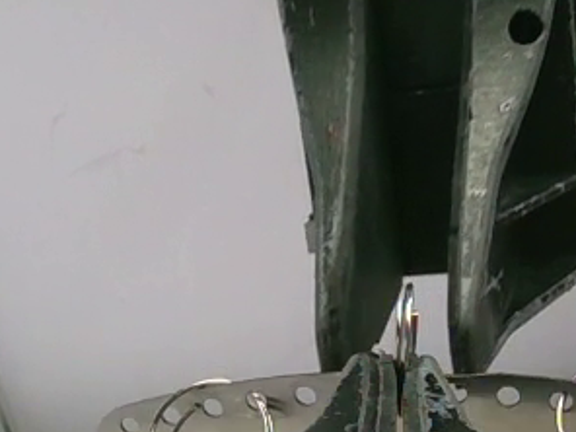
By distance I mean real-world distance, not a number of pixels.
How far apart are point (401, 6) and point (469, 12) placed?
0.027m

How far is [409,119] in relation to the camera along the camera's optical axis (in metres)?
0.214

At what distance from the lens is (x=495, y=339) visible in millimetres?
160

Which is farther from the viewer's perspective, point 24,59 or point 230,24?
point 24,59

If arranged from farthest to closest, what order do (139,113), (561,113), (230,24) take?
(139,113), (230,24), (561,113)

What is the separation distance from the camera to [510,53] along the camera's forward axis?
0.585ft

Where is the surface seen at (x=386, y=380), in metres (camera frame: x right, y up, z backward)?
(0.015, -0.025, -0.124)

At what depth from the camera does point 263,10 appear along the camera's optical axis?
76.3cm

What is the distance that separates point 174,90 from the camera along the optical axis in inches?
32.11

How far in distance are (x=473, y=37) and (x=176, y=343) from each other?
75.9 centimetres

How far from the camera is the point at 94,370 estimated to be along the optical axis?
95.1 cm

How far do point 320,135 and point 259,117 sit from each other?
0.615 meters

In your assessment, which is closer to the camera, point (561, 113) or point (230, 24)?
point (561, 113)

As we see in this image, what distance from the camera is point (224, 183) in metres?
0.828

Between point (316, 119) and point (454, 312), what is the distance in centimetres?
5.8

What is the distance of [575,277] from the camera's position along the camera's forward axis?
0.653 feet

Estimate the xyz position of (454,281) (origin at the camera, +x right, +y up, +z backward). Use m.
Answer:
(0.031, -0.012, -0.156)

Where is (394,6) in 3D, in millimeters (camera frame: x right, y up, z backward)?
(27, 51, -210)

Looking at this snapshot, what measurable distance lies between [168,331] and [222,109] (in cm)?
24.8

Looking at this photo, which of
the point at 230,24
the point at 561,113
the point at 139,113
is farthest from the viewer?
the point at 139,113

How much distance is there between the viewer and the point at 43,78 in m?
0.858

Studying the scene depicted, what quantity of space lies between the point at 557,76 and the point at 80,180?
0.733m
